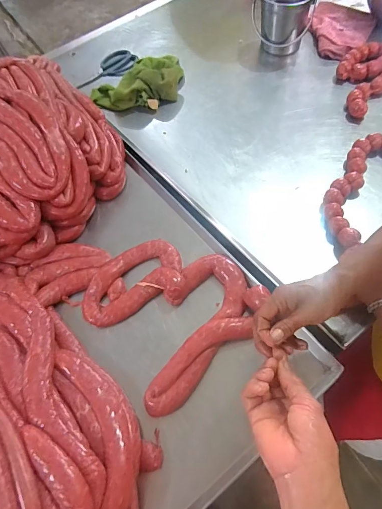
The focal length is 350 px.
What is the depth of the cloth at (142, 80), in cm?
88.8
